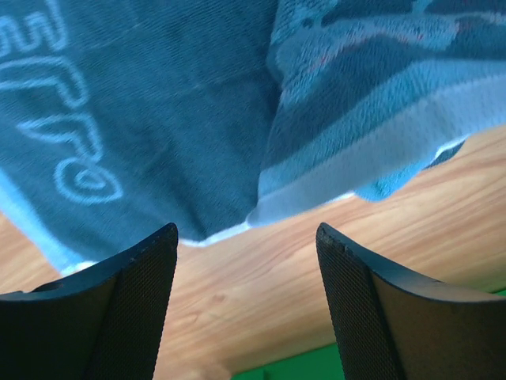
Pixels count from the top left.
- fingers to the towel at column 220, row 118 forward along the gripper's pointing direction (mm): 59
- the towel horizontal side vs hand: left
